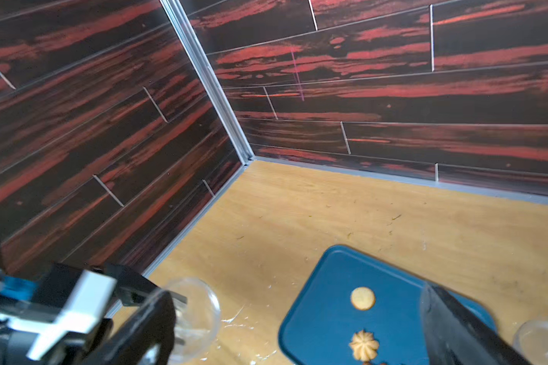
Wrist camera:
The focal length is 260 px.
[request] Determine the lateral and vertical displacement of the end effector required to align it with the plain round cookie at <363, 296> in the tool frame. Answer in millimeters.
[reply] 124 mm to the right, 342 mm down
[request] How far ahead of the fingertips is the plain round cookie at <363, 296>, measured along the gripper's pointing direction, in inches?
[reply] 10.1 in
